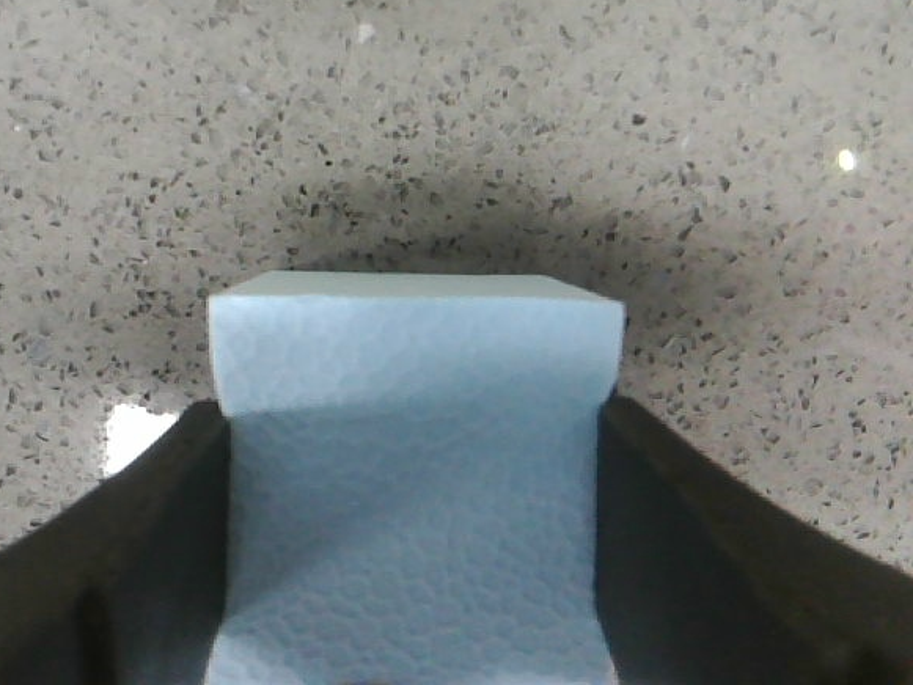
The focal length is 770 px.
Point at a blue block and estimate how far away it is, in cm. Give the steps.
Position in the image: (412, 413)
Opposite edges: (231, 478), (594, 479)
Span in pixels = √((594 − 231)² + (479 − 478)²) = 363 px
Physical span ≈ 5.2 cm
Distance from the camera = focal length × physical span / span in pixels = 770 × 5.2 / 363 = 11.0 cm
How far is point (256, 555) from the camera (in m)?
0.110
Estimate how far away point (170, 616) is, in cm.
8.7
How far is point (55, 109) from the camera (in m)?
0.165
